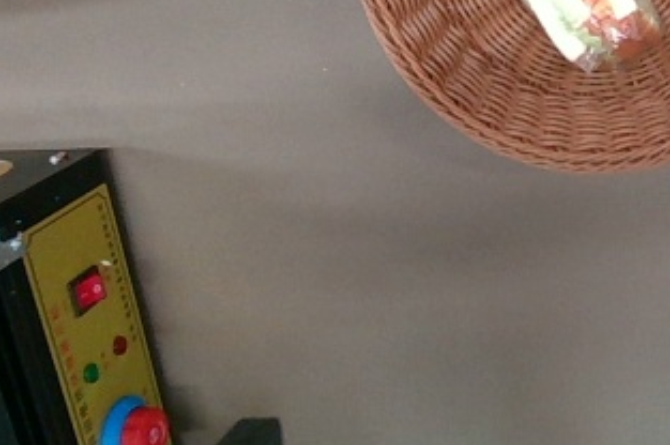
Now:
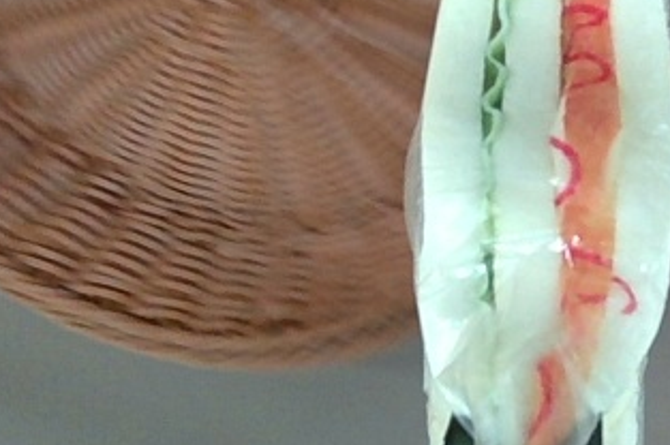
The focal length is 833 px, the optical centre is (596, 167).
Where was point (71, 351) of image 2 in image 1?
[548, 220]
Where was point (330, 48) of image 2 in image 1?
out of view
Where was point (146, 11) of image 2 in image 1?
out of view
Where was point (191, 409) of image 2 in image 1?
[629, 230]
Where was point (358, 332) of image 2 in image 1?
out of view
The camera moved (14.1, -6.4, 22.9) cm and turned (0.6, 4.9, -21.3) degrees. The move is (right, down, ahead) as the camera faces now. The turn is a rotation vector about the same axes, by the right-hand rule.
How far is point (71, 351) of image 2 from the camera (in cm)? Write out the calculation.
Match in image 1: (548, 220)
Lens distortion: small
With the camera's turn undone = (548, 220) rotated by (-0.6, -4.9, 21.3) degrees = (460, 195)
Shift in x = 460 − 71 = 389 px
Pixels from centre = 460 − 596 = -136 px
Depth = (focal length × move right − pixels from centre × move ahead) ÷ shift = (833 × 14.1 − (-136) × 22.9) ÷ 389 = (11745.3 − (-3114.4)) ÷ 389 = 14859.7 ÷ 389 = 38.2 cm
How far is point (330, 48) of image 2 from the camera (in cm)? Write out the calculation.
Match in image 1: out of view, so can't triangulate
Depth by eye ≈ 31.1 cm
